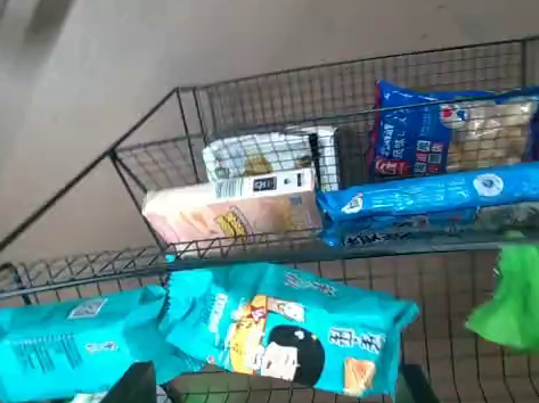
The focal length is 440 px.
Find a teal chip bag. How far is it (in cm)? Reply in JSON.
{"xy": [254, 319], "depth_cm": 20.4}
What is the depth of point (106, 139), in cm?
59.6
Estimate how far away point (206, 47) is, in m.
0.54
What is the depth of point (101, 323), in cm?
21.9
